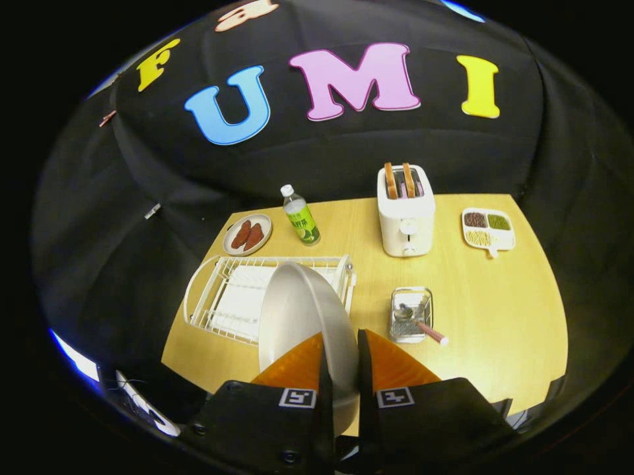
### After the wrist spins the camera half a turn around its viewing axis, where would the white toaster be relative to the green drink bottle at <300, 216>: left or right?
left

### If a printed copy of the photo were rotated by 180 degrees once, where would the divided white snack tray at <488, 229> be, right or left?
left

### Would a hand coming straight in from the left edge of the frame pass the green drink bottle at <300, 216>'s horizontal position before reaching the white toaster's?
yes

